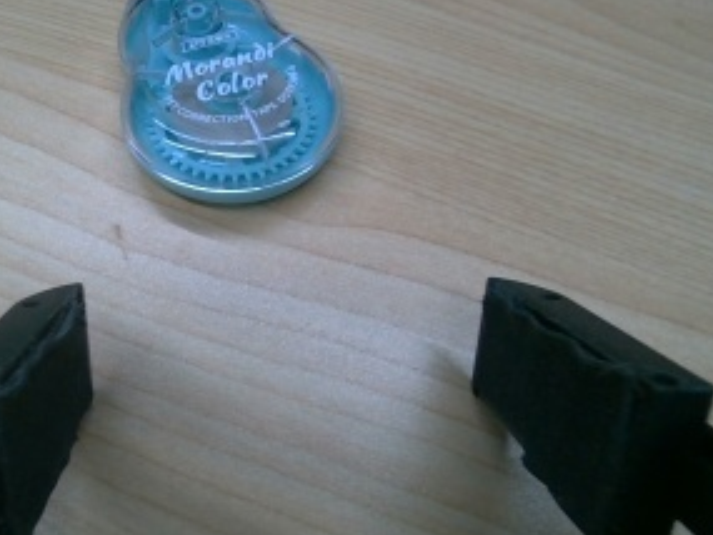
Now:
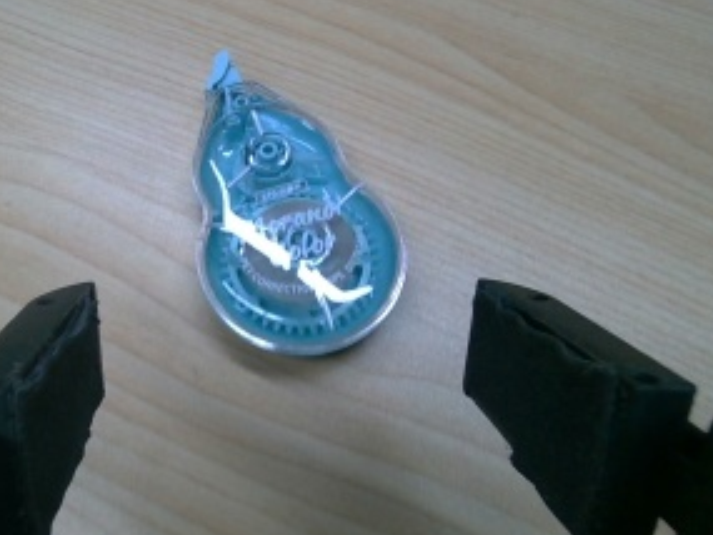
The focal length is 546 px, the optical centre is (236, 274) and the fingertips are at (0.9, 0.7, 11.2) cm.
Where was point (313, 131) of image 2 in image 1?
[247, 4]
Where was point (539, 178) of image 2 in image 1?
[477, 53]
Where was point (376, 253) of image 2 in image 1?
[313, 109]
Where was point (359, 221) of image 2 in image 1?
[295, 83]
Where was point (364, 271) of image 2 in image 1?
[302, 125]
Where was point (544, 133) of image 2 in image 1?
[478, 18]
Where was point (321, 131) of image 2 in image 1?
[254, 2]
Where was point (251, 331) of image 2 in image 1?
[182, 179]
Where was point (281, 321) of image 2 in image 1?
[213, 170]
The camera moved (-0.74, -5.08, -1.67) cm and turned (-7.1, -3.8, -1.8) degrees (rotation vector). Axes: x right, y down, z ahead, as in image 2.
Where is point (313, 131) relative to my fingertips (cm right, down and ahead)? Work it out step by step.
Same point in image 1: (247, 4)
Lens distortion: small
With the camera's turn undone = (247, 4) rotated by (7.1, 3.8, 1.8) degrees = (296, -86)
Shift in y = -86 - 131 = -217 px
Pixels from centre = -86 - 274 = -360 px
Depth = (focal length × move down - pixels from centre × move ahead) / shift = (546 × (-5.08) - (-360) × (-1.67)) / (-217) = (-2773.68 - 601.2) / (-217) = -3374.88 / (-217) = 15.6 cm
Right of the camera = (x - centre x) × depth / focal length = (313 - 236) × 15.6 / 546 = 2.2 cm
Down from the camera = (y - centre y) × depth / focal length = (131 - 274) × 15.6 / 546 = -4.1 cm
Offset = (right, down, depth) - fingertips = (2.2, -4.1, 15.6) - (0.9, 0.7, 11.2) = (1.3, -4.8, 4.4) cm
Between the fingers? no
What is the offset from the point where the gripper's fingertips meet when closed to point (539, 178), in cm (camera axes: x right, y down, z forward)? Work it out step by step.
Same point in image 1: (477, 53)
Lens distortion: small
With the camera's turn undone = (477, 53) rotated by (7.1, 3.8, 1.8) degrees = (547, -30)
Shift in y = -30 - 178 = -208 px
Pixels from centre = -30 - 274 = -304 px
Depth = (focal length × move down - pixels from centre × move ahead) / shift = (546 × (-5.08) - (-304) × (-1.67)) / (-208) = (-2773.68 - 507.68) / (-208) = -3281.36 / (-208) = 15.8 cm
Right of the camera = (x - centre x) × depth / focal length = (539 - 236) × 15.8 / 546 = 8.8 cm
Down from the camera = (y - centre y) × depth / focal length = (178 - 274) × 15.8 / 546 = -2.8 cm
Offset = (right, down, depth) - fingertips = (8.8, -2.8, 15.8) - (0.9, 0.7, 11.2) = (7.9, -3.5, 4.6) cm
Between the fingers? no
